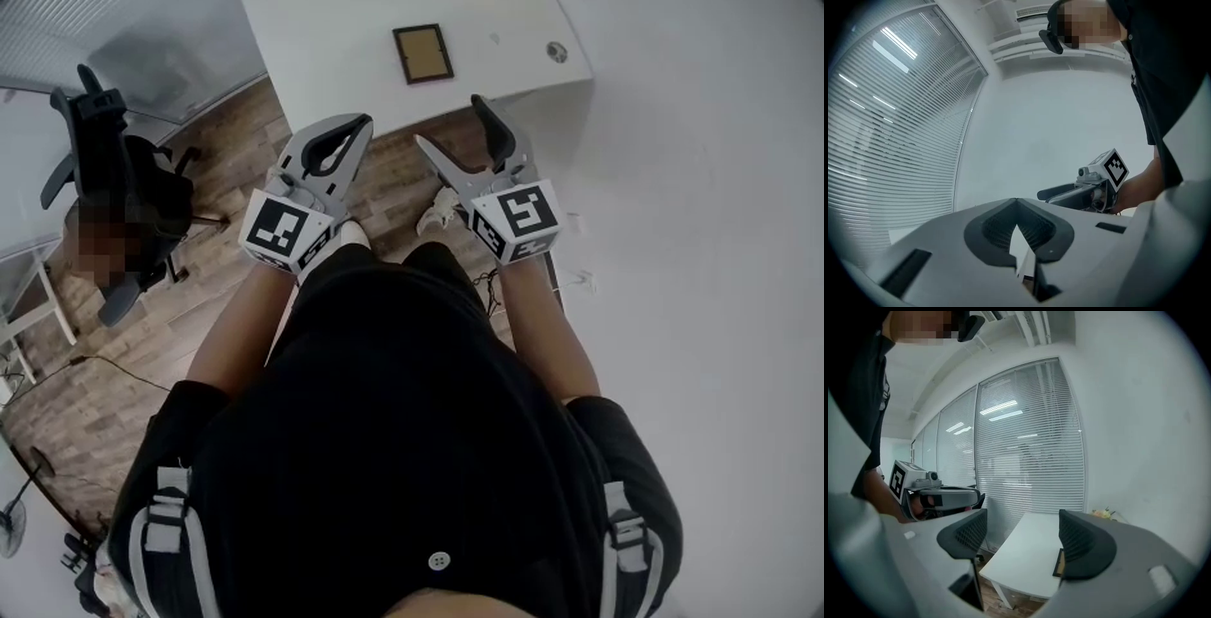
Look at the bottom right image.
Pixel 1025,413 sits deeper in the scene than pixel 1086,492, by 17.7 cm.
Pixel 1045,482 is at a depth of 76.7 cm.
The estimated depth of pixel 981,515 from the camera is 7.7 cm.
